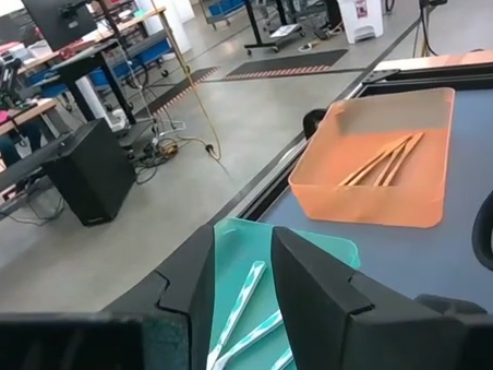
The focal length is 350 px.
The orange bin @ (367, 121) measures 19.7 centimetres across.
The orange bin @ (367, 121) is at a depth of 62.1 centimetres.
